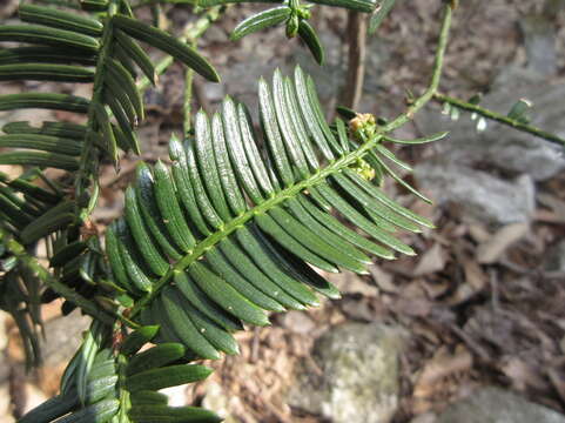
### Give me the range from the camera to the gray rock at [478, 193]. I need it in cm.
78.8 cm

